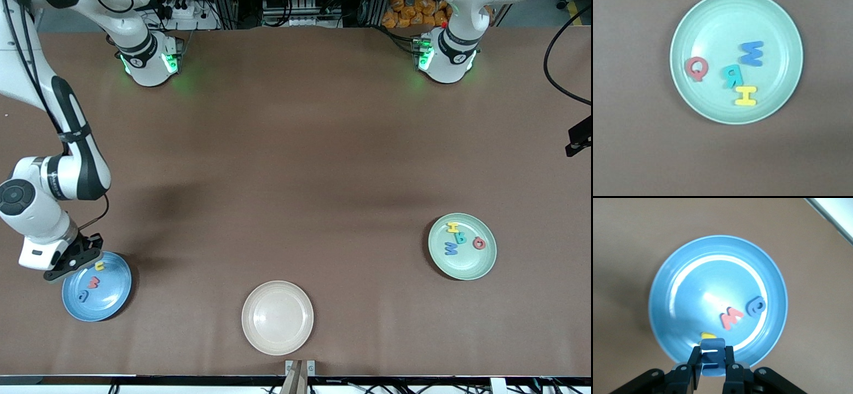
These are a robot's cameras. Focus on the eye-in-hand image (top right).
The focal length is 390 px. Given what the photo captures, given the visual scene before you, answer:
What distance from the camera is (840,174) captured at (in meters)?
0.632

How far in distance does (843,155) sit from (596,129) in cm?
40.0

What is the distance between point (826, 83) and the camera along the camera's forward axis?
617 mm

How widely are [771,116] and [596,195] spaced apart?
31.3 centimetres

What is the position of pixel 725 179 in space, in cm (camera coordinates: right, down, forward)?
(0.3, 13.3, 62.5)

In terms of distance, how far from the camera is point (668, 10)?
59.6cm

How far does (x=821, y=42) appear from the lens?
0.611m

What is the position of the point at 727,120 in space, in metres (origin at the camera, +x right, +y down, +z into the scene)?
(0.006, 0.035, 0.594)

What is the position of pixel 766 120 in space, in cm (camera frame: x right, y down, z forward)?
(6.8, 3.7, 61.9)

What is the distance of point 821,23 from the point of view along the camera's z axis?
0.608 m

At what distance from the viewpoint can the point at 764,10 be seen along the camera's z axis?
0.589m

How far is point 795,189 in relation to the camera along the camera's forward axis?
2.072ft

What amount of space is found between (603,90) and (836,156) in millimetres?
388

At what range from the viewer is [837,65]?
24.23 inches

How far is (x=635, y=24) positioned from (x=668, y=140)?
191 mm

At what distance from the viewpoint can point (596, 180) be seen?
616 millimetres

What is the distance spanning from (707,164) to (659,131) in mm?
95

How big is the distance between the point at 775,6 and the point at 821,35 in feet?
0.298
